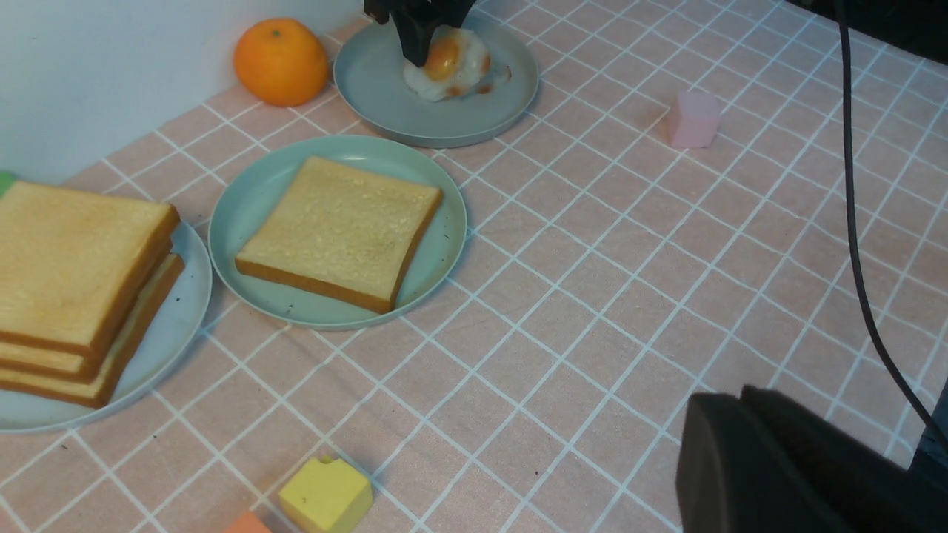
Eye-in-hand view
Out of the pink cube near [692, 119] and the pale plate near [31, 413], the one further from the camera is the pink cube.
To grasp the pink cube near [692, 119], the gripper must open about 4.5 cm.
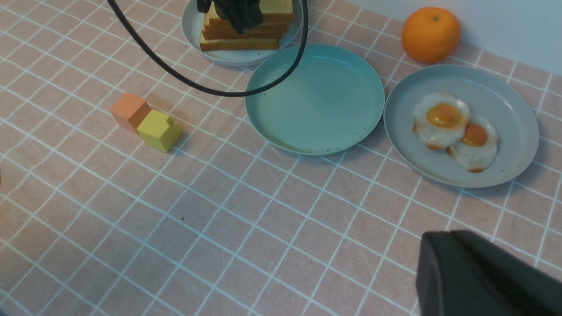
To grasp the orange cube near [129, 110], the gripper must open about 4.1 cm.
